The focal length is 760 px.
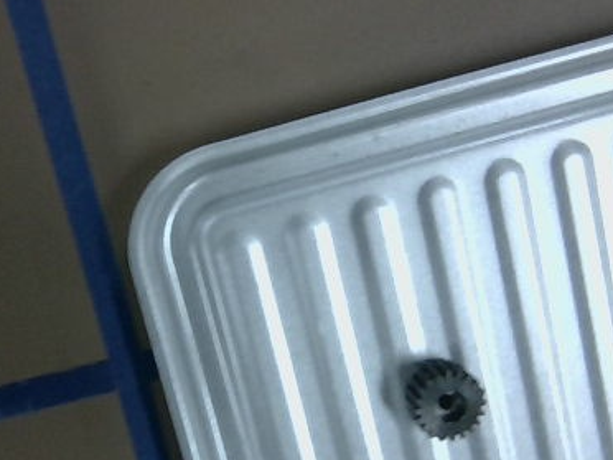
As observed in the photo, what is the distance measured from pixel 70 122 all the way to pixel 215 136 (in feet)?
0.134

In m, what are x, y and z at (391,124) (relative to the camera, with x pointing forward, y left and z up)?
(0.221, -0.024, 0.030)

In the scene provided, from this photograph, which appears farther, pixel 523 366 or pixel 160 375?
pixel 523 366

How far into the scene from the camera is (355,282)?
225mm

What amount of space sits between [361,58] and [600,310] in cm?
10.4

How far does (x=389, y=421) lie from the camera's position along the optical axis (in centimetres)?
23.1

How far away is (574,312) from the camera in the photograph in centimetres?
23.4

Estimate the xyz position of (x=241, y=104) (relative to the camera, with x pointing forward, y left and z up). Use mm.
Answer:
(218, 19, 36)

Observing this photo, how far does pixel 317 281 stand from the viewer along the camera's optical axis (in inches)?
8.80

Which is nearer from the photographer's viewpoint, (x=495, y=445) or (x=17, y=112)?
(x=17, y=112)

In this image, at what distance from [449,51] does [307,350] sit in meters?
0.096

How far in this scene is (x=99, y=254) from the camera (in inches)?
8.53

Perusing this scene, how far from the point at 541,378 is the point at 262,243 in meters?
0.095

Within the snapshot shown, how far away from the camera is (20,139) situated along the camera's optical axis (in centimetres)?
21.0

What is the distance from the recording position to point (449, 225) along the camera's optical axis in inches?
8.90

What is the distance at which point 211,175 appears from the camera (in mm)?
216

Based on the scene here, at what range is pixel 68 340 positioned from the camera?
0.218 meters

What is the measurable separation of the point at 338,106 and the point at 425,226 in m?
0.043

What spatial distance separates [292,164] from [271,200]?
0.012 m

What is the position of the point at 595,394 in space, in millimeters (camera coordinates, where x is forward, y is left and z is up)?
(238, -89, -51)

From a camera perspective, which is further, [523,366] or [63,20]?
[523,366]
